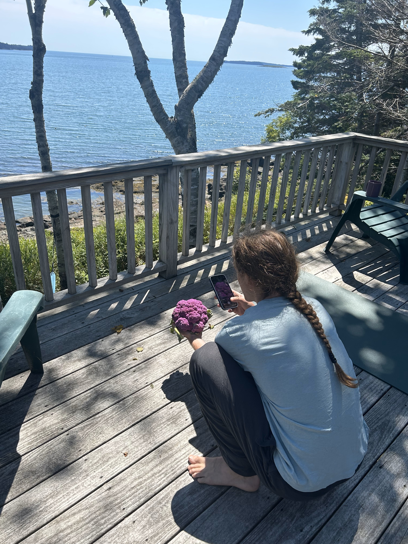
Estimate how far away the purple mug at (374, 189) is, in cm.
376.4
